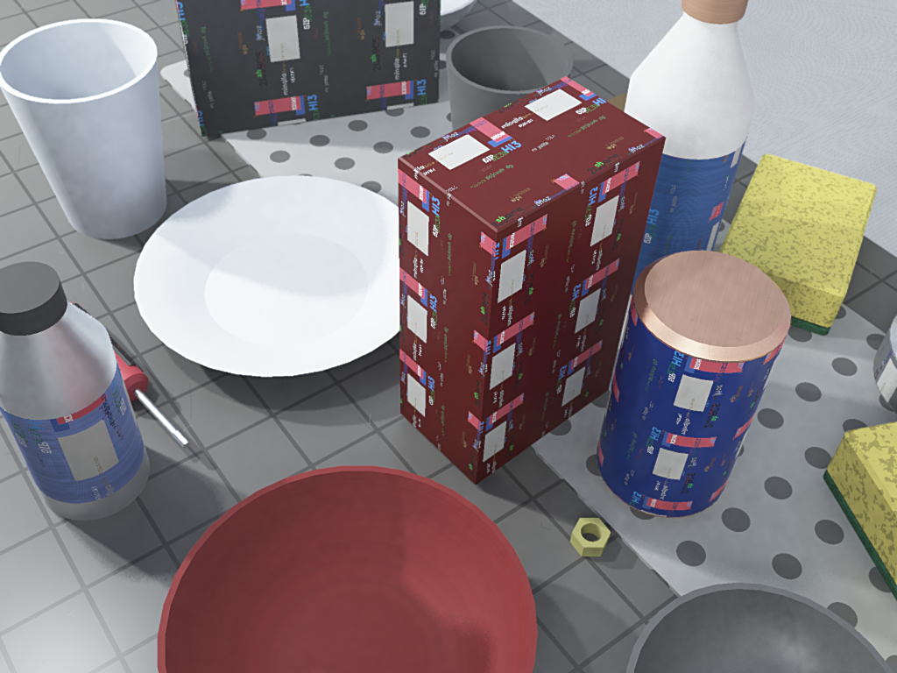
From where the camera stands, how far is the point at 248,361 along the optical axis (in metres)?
0.525

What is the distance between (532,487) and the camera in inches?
19.52

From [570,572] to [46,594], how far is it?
0.789 feet

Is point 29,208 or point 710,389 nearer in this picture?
point 710,389

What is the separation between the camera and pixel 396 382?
0.541 meters

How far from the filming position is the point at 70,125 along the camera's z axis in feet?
1.770

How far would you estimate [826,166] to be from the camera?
2.216 metres

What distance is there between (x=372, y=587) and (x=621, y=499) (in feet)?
0.422

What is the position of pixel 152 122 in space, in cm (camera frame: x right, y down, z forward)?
(-17.2, -12.5, 57.5)

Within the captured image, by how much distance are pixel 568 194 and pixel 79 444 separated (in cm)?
23.9

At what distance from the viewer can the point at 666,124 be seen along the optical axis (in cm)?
48.5

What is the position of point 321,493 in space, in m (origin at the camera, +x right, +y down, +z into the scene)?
(-0.058, 0.072, 0.452)

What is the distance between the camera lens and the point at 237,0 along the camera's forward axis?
2.040 feet

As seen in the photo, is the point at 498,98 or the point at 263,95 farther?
the point at 263,95

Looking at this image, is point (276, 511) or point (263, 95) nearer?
point (276, 511)

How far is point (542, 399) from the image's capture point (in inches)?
19.14

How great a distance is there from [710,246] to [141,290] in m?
0.319
